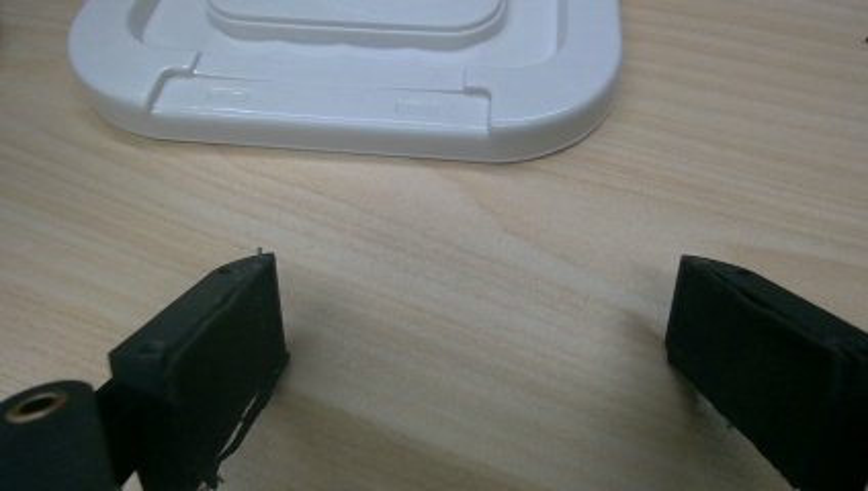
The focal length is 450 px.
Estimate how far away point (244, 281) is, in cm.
7.3
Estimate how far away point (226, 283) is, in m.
0.072
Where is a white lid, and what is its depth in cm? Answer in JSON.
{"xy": [349, 93], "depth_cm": 12.3}
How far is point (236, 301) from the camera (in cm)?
6.9
